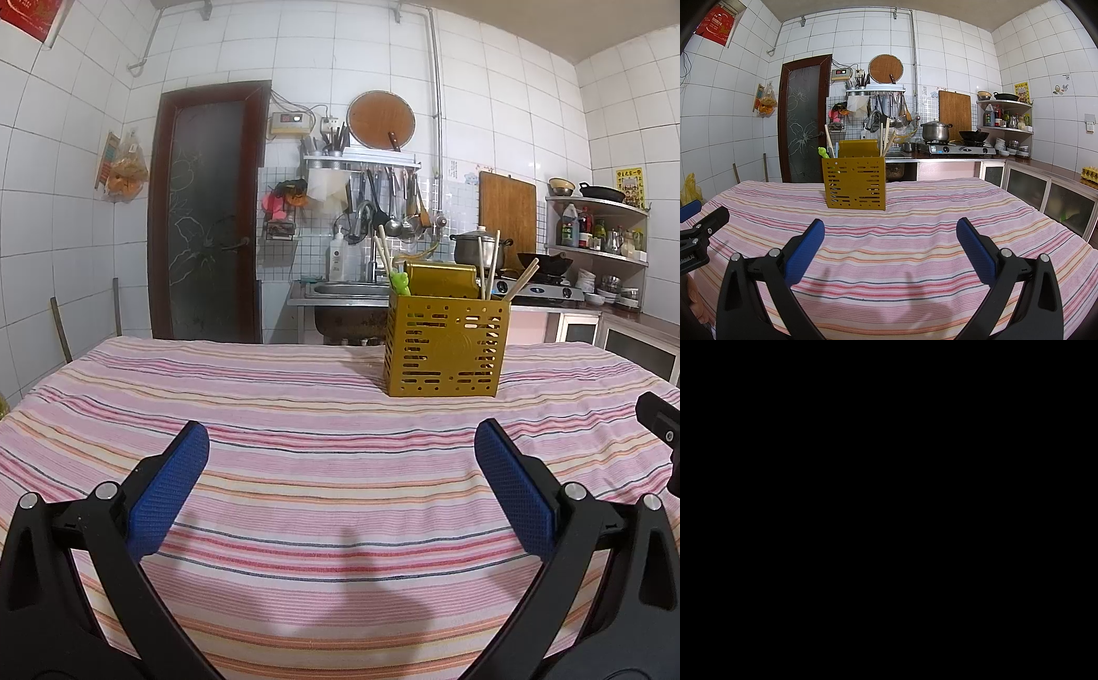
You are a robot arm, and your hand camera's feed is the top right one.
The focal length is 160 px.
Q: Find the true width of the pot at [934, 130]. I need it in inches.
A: I'd put it at 9.4 in.
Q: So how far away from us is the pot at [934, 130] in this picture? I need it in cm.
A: Approximately 129.6 cm.
